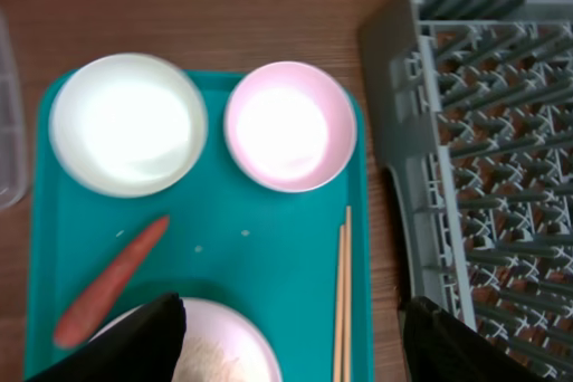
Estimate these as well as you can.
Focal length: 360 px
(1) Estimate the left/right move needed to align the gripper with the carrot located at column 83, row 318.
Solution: left 172 mm
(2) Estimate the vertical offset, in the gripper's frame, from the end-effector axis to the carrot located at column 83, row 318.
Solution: down 156 mm
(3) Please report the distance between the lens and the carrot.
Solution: 291 mm
